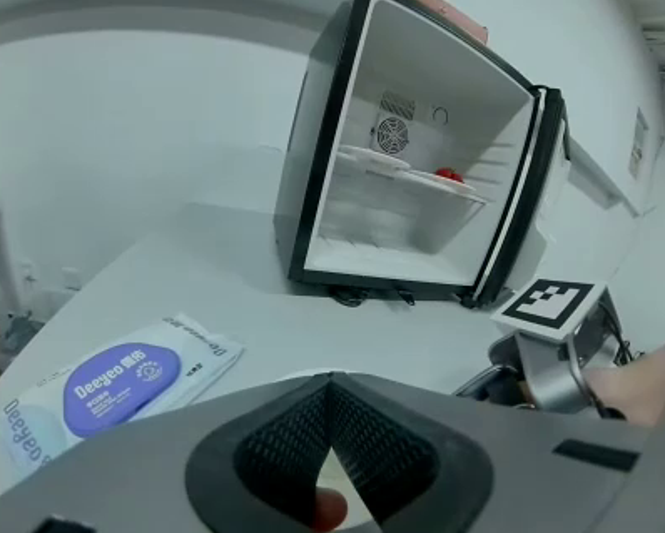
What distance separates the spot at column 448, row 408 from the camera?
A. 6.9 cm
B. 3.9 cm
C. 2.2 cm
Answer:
A.
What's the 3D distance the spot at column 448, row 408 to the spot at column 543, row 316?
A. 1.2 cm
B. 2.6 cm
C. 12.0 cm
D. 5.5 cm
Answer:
C.
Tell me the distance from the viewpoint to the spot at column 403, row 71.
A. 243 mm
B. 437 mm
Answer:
B.
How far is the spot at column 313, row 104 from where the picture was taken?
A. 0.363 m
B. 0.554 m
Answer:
A.
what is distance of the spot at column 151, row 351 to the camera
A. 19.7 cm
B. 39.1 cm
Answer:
A.
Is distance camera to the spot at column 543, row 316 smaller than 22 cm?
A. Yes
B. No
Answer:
A.
